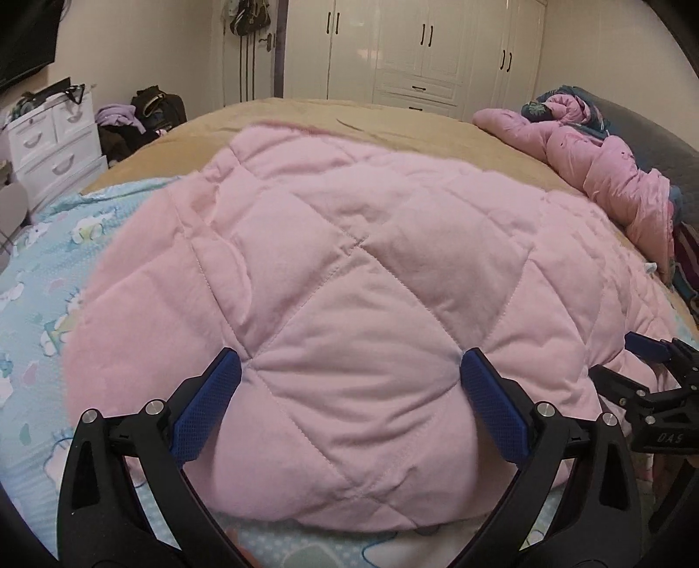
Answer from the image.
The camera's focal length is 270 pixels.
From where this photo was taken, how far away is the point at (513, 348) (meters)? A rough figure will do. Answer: about 0.10 m
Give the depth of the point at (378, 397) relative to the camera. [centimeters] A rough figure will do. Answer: about 9 cm
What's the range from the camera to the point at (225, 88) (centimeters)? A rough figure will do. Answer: about 222 cm
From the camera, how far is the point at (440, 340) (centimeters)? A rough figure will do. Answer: about 10 cm
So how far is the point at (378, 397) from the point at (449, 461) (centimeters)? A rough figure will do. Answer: about 4 cm
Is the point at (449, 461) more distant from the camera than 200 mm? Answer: no
